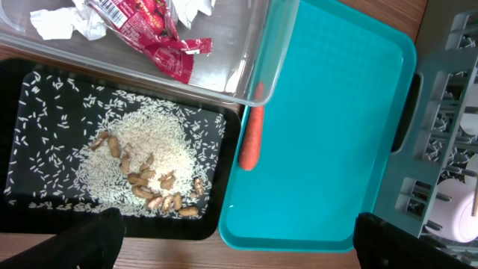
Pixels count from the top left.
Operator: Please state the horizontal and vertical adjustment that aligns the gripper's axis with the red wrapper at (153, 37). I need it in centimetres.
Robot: 9.9 centimetres to the left, then 5.0 centimetres up
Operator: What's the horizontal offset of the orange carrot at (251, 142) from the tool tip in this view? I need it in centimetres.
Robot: 1.7 centimetres to the right
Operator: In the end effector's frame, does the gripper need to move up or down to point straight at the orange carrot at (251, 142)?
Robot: Down
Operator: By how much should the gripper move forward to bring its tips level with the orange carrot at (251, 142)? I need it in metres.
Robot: About 0.240 metres
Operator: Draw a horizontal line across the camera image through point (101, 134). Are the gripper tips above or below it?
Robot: Below
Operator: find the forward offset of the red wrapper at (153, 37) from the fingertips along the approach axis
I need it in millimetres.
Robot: About 227 millimetres
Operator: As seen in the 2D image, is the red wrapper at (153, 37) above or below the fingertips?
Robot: Above
